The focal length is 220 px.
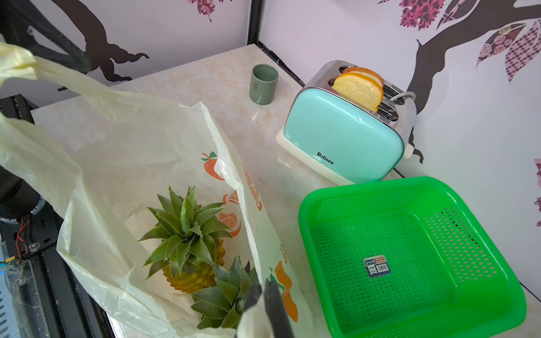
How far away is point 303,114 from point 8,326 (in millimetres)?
608

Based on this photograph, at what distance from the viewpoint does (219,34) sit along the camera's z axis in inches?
31.13

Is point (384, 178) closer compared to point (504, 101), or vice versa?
point (504, 101)

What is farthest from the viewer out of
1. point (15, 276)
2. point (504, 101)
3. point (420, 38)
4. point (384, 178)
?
point (384, 178)

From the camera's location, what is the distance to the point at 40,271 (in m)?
0.361

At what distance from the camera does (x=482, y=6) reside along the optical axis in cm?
42.5

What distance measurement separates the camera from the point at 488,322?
0.373 m

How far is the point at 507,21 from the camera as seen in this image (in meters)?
0.411

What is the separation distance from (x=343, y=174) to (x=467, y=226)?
10.41 inches

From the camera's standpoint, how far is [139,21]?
604mm

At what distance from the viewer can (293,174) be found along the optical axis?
568 millimetres

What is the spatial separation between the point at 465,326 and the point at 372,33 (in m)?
0.604

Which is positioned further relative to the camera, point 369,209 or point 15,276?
point 369,209

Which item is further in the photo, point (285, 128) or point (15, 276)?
point (285, 128)

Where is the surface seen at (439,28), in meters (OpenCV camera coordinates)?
(0.355, -0.275, 0.482)

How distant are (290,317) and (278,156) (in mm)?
431

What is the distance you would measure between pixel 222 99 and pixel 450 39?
0.553 meters

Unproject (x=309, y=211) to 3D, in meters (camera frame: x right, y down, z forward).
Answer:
(0.074, 0.076, 0.432)

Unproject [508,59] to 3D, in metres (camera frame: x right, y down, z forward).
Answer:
(0.439, -0.189, 0.429)

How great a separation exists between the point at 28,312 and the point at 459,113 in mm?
888

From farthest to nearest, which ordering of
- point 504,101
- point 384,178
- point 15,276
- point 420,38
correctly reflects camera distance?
point 384,178, point 420,38, point 504,101, point 15,276

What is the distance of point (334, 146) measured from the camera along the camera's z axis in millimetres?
504

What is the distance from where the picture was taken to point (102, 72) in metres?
0.630
